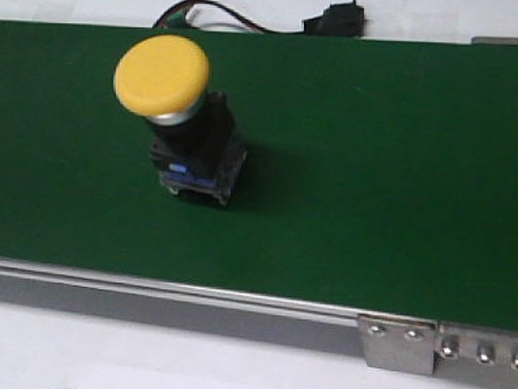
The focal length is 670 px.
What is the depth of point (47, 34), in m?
0.386
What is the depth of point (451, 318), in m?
0.276
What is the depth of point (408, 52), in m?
0.340
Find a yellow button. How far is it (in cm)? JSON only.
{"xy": [160, 78], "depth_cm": 25.7}
